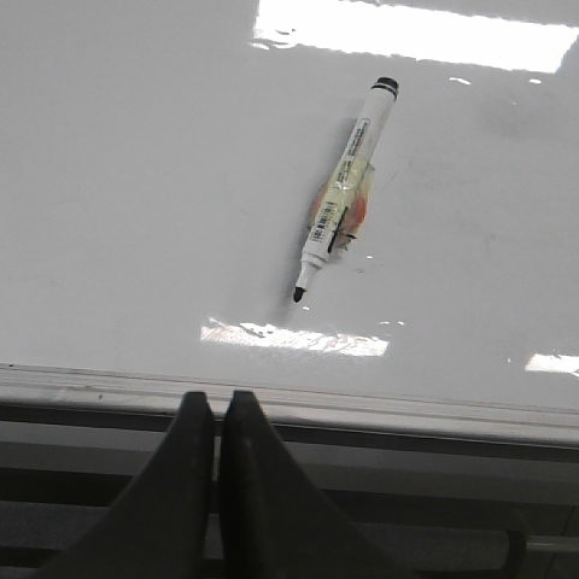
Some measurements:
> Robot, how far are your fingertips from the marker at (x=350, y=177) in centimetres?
23.2 centimetres.
